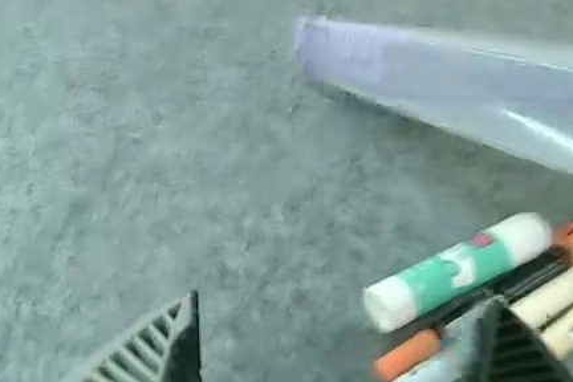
Looking at the glue stick, how wide is it? Answer in centimetres.
1.8

Looking at this picture, how long is the glue stick? Answer in centimetres.
8.8

At what distance from the camera does the white pen appear? Answer in centimetres.
24.3

